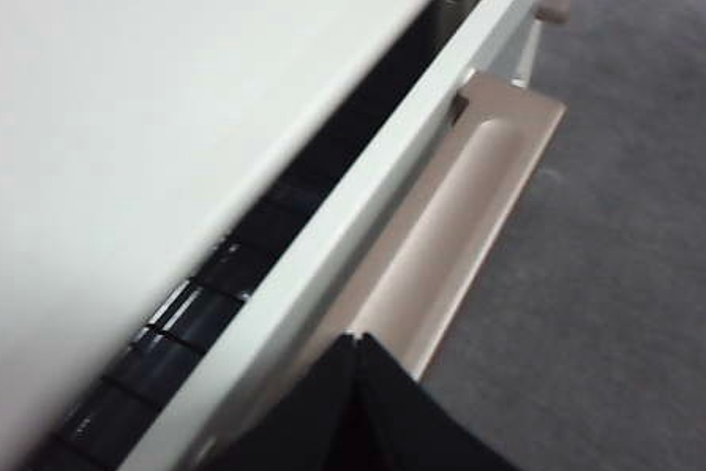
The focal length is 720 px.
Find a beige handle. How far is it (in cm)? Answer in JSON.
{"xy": [403, 293], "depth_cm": 14.4}
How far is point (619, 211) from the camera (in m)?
0.408
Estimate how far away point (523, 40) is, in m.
0.298
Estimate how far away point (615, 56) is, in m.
0.502
